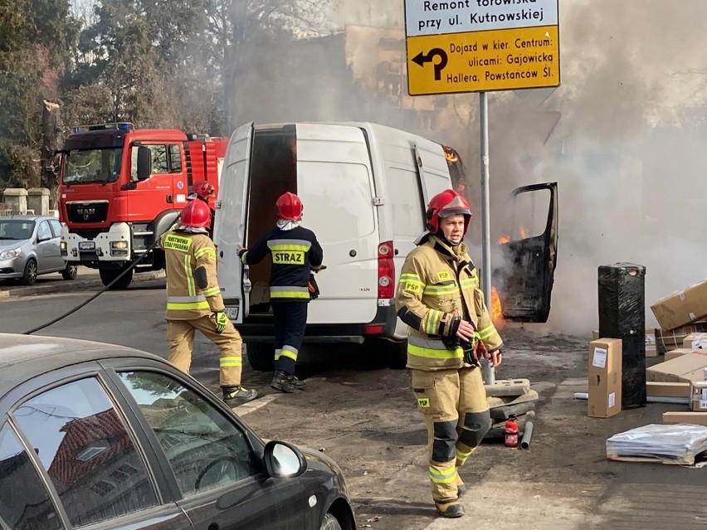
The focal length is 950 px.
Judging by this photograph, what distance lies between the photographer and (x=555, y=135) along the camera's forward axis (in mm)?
18656

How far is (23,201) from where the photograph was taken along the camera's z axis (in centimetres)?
2789

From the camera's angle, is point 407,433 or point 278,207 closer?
point 407,433

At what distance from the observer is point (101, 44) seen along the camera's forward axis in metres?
37.8

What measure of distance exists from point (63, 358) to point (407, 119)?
57.7 feet

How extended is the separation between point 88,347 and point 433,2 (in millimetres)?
5194

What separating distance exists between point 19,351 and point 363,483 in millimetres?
3529

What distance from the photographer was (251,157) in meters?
8.81

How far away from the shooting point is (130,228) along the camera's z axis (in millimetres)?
18031

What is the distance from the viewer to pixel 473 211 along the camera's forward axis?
51.0 feet

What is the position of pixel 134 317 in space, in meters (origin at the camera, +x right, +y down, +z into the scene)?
(-3.21, 0.77, 13.91)

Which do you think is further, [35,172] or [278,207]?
[35,172]

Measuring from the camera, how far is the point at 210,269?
7.67m

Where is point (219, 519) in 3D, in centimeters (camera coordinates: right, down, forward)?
(-40, 76, 283)

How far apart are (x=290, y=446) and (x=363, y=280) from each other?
5.34 meters

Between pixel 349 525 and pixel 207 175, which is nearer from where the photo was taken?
pixel 349 525

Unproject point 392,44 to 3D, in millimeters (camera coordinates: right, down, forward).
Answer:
(819, -4684, 20156)

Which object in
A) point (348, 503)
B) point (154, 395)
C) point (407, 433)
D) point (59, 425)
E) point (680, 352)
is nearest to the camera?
point (59, 425)

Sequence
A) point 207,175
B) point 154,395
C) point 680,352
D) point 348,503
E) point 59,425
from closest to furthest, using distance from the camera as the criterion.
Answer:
point 59,425 < point 154,395 < point 348,503 < point 680,352 < point 207,175

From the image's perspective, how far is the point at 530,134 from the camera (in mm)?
17891

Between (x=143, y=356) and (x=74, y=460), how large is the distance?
0.53m

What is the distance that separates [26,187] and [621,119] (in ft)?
76.0

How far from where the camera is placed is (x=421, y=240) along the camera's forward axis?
5.33 meters
